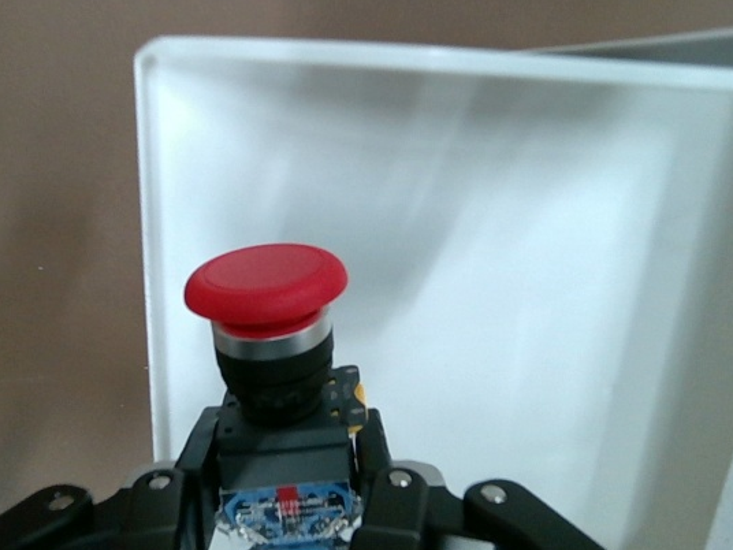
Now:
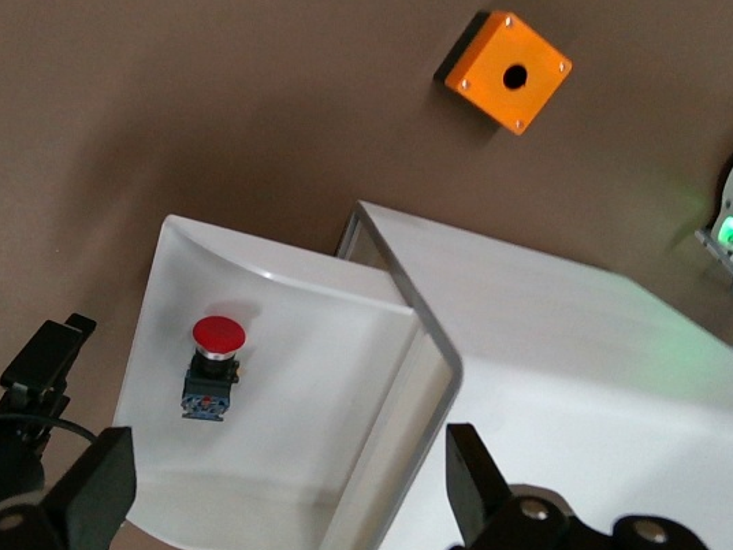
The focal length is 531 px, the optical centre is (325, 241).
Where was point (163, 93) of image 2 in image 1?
out of view
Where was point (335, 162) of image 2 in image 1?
[434, 5]
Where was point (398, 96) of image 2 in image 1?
out of view
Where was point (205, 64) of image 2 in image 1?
out of view
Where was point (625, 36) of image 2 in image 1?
out of view
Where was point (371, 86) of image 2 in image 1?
out of view
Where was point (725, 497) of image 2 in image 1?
out of view
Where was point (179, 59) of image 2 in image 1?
out of view
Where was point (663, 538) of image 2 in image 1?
on the gripper
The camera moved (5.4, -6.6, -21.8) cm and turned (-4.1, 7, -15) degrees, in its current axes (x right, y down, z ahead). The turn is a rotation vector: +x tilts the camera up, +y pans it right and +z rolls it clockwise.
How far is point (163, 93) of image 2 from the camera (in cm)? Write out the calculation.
In image 1: out of view, so can't triangulate
Depth: about 47.6 cm
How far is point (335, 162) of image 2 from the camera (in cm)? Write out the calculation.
In image 1: (434, 5)
Lens distortion: small
Without the rotation = (434, 5) rotated by (4.1, -7, 15) degrees = (433, -6)
Shift in y = -6 - 162 = -168 px
Pixels from centre = -6 - 241 = -247 px
Depth = (focal length * move down - pixels from centre * move ahead) / shift = (531 * (-6.6) - (-247) * (-21.8)) / (-168) = (-3504.6 - 5384.6) / (-168) = -8889.2 / (-168) = 52.9 cm
